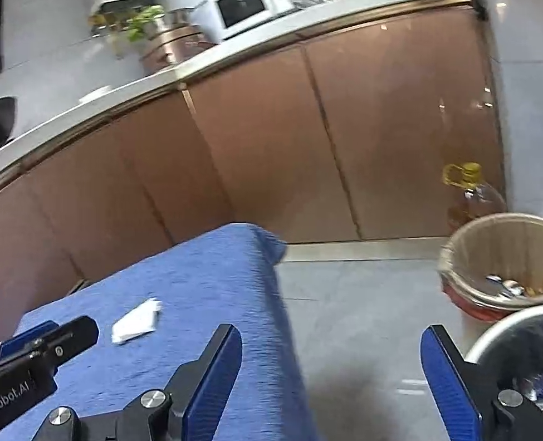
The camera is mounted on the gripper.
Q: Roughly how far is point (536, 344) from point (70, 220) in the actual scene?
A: Approx. 96.1 centimeters.
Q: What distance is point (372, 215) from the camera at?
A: Approx. 99.2 centimeters.
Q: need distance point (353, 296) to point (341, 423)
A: Approx. 42.2 centimeters.
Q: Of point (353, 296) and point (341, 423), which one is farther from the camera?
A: Point (353, 296).
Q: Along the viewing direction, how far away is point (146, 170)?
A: Approx. 95.2 centimeters.
